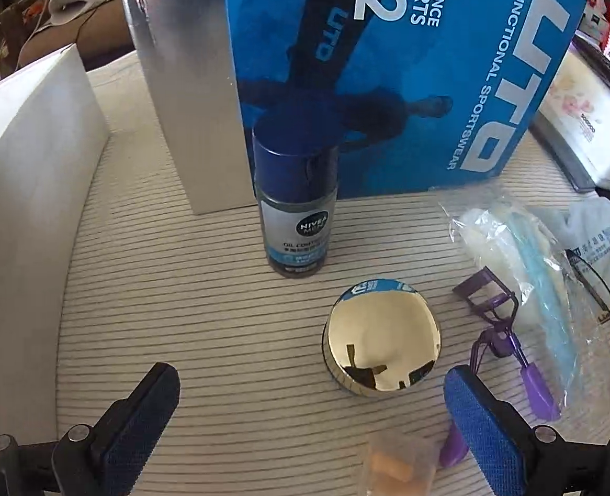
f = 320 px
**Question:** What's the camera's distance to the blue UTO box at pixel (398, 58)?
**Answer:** The blue UTO box at pixel (398, 58) sits about 12.6 centimetres away.

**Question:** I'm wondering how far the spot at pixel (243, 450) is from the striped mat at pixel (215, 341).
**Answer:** Just about 5.9 centimetres.

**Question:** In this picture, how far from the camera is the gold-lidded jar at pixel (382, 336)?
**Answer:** 12.0 centimetres, roughly.

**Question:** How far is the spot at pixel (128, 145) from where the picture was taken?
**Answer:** 24.6 centimetres, roughly.

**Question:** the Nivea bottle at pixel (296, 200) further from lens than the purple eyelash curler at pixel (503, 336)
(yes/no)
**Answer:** no

